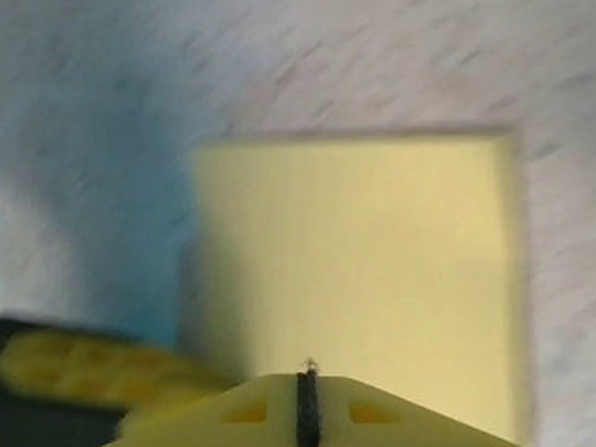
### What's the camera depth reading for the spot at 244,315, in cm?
19.3 centimetres

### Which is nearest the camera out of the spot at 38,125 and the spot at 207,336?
The spot at 207,336

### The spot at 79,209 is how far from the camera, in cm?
24.6 centimetres

